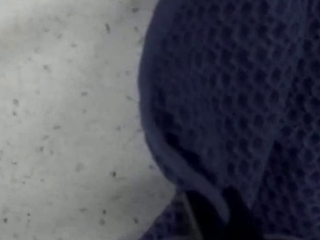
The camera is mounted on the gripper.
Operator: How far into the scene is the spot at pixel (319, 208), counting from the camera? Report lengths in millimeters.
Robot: 203 mm
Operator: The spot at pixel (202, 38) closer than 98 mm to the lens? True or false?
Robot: False
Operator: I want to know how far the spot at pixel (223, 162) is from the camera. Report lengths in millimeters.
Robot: 182 mm
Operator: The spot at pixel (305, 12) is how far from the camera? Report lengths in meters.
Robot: 0.183 m
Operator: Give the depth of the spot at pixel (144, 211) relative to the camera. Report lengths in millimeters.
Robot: 219 mm
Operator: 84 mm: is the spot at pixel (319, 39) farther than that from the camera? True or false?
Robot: True
